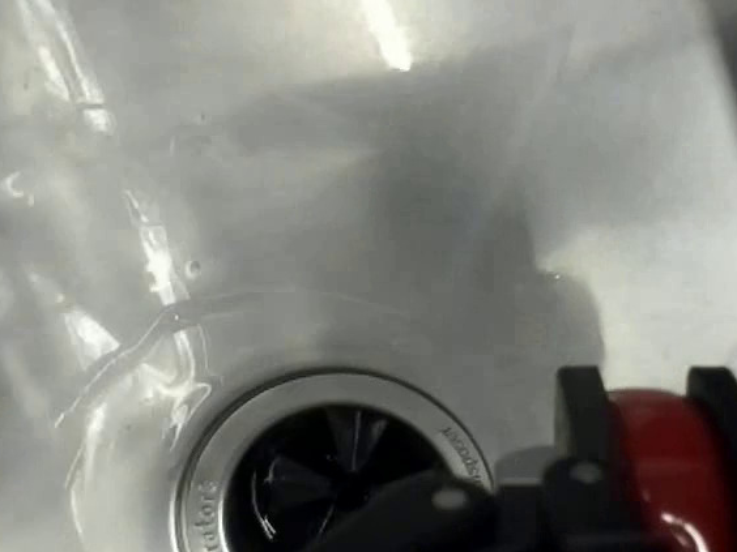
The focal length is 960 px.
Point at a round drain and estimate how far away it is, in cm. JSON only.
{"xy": [336, 431], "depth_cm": 35.5}
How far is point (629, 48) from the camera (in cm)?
32.6
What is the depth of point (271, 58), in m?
0.322
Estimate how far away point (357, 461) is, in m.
0.360
